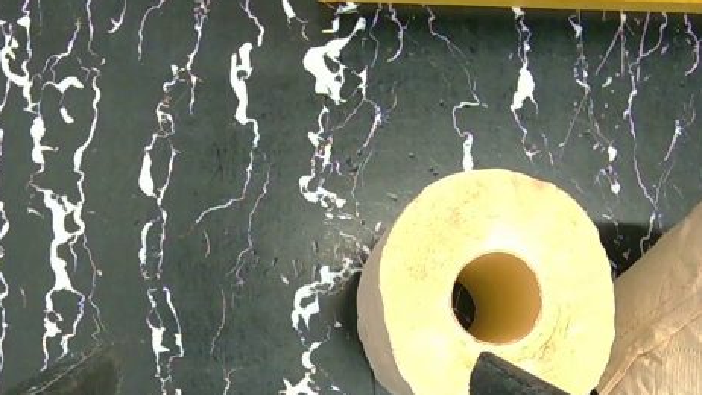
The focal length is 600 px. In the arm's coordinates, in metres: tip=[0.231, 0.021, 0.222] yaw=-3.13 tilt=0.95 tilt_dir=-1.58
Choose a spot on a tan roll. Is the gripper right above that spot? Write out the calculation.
Tan roll: pixel (499, 231)
Where the gripper would land: (283, 348)
Error right in the image: about 0.092 m
Error up in the image: about 0.053 m
Image right, in the arm's axes = (cos(yaw), sin(yaw)) = (cos(-3.13), sin(-3.13)) = (-1.000, -0.012)
Image up, in the arm's axes = (-sin(yaw), cos(yaw)) = (0.012, -1.000)
Move = error right * image right + error up * image up = 0.092 * (-1.000, -0.012) + 0.053 * (0.012, -1.000) = (-0.091, -0.054) m
Target = tip + move = (0.231, 0.021) + (-0.091, -0.054) = (0.140, -0.033) m
Length of the move = sqrt((-0.091)^2 + (-0.054)^2) = 0.106 m
Lined up (within 0.02 m)? 0.106 >= 0.02, so no
